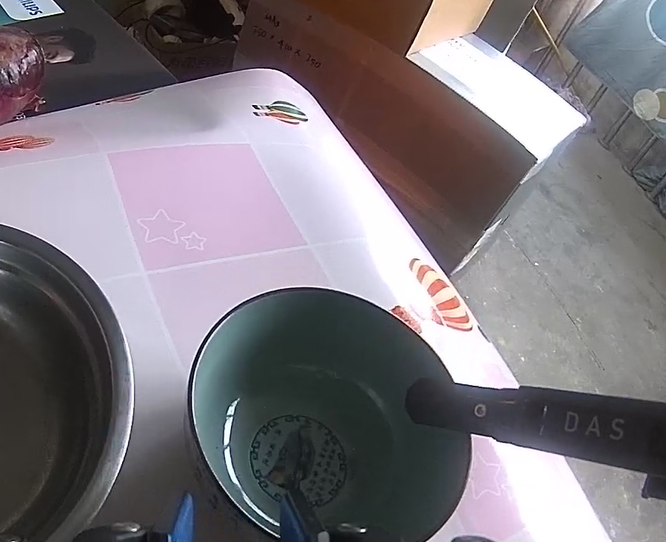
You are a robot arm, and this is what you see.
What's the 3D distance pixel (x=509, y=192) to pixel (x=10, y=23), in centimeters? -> 69.2
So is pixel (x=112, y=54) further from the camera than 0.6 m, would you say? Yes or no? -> No.
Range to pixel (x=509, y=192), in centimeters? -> 79.3
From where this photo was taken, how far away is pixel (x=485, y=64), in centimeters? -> 93.6
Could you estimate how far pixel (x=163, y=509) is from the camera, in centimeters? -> 20.1
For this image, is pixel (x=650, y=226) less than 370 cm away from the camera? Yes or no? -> Yes.
